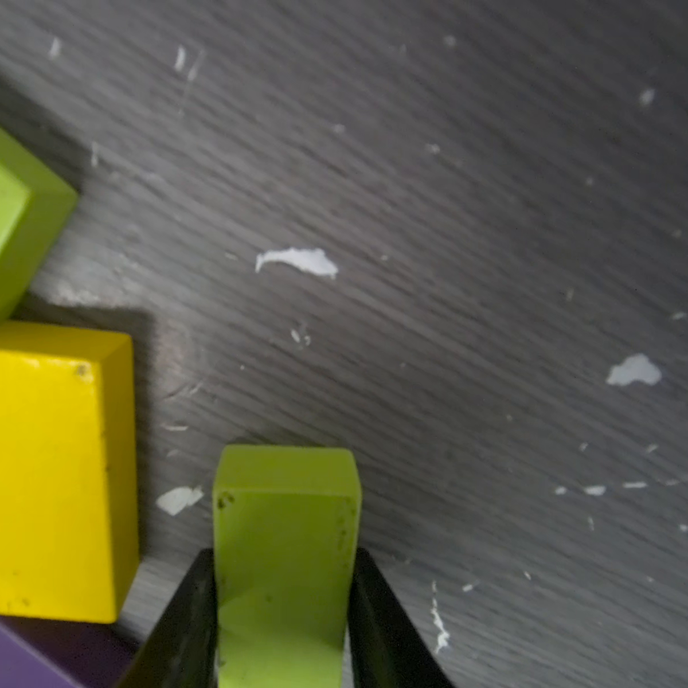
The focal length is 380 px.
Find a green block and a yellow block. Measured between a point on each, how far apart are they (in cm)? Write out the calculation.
Green block: at (288, 495), depth ≈ 7.6 cm
Yellow block: at (36, 385), depth ≈ 6.8 cm
Gap in the image plane ≈ 4.9 cm
Depth gap = 7.6 - 6.8 = 0.8 cm
Distance = √(gap in the image plane² + depth gap²) = √(4.9² + 0.8²) = 5.0 cm
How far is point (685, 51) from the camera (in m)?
0.063
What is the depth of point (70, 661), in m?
0.094
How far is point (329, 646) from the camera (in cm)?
8.7
